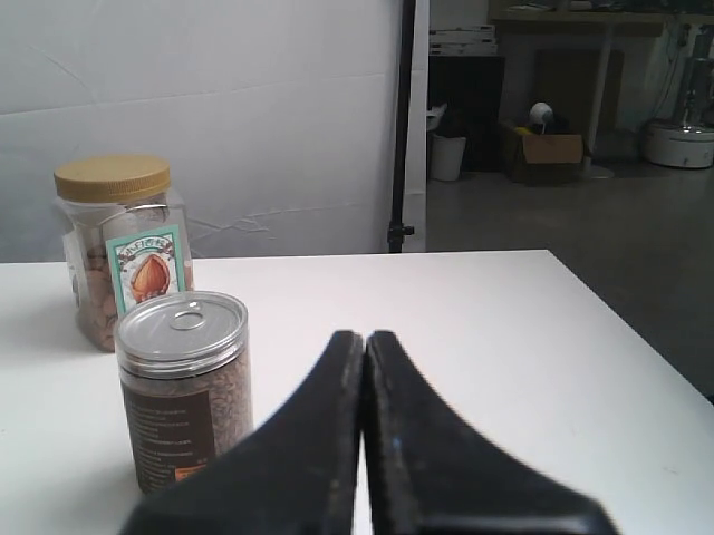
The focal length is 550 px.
Input: distance from camera to the spot at column 597, row 349?
Output: 0.531 m
Input: Looking at this photo, what's the depth of the spot at column 140, row 97?
Output: 0.863 m
Input: Which has the lower depth value, the can at column 181, row 385 or the jar at column 117, row 246?
Output: The can
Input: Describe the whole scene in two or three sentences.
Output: Two clear containers with brown contents stand on the left side of a white table, and the dark fingers of a gripper reach in from the bottom. A white panel and a dark vertical pole are behind the table. On the floor in the background are a cardboard box, a white bin and other items.
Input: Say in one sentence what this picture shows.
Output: A dark gripper is over a white table that holds two containers of brown food, with a cluttered room behind.
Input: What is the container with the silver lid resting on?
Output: It is on the white table.
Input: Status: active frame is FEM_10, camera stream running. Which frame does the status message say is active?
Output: FEM_10
